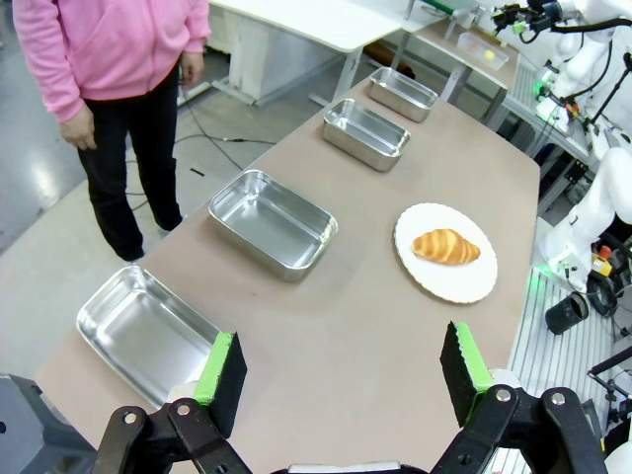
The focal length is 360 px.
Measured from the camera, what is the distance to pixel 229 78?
85.32 inches

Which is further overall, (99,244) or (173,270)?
(99,244)

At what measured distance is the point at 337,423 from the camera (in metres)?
0.439

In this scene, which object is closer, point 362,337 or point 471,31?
point 362,337

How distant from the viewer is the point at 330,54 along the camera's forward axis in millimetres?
2517

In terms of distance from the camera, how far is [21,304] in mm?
1167

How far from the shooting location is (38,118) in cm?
173.2

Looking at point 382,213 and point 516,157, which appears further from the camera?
point 516,157

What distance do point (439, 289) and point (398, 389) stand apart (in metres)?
0.194

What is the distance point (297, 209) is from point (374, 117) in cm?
35.6

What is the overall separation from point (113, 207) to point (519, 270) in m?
1.223

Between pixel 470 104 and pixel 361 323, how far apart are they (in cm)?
311.6

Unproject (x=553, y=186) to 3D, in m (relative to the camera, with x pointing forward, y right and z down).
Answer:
(1.685, 1.332, -0.315)

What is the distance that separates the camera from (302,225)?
59.6cm

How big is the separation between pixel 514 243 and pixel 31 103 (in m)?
2.837

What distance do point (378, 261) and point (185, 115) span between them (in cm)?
188.4

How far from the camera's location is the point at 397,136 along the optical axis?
790mm

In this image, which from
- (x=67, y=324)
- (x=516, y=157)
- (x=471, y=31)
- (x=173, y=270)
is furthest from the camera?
(x=471, y=31)

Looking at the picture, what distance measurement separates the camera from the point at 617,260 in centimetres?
91.6

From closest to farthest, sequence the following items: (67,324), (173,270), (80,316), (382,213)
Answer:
(80,316) < (173,270) < (382,213) < (67,324)

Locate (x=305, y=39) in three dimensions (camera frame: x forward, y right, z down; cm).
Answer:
(208.7, -6.6, -132.1)

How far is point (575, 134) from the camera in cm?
148.6

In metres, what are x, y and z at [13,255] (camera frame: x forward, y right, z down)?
(1.265, -1.435, 0.061)
